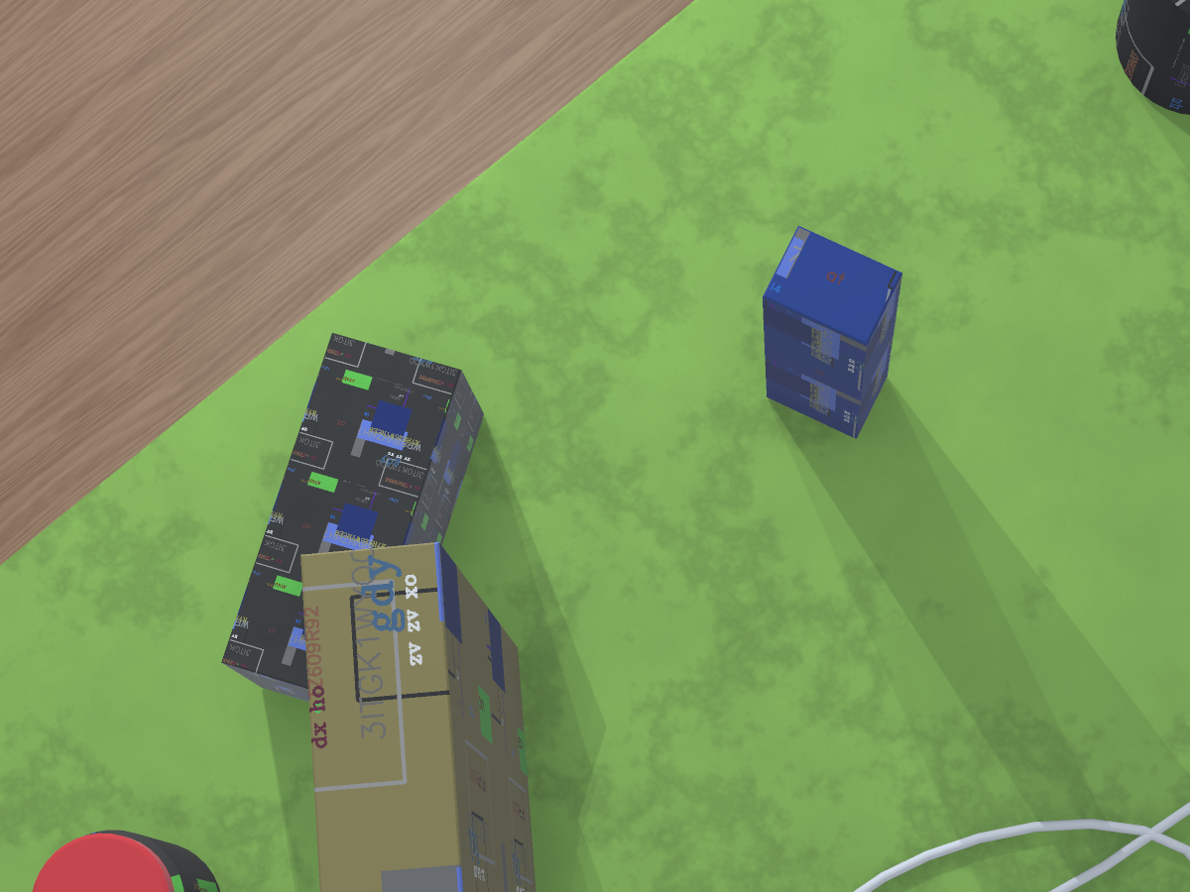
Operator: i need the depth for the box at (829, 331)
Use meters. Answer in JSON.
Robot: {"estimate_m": 1.15}
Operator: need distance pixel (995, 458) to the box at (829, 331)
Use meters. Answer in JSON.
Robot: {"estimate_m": 0.20}
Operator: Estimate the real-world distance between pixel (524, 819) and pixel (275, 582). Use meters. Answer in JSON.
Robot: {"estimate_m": 0.16}
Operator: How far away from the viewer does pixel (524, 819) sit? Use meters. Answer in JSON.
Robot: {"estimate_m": 1.26}
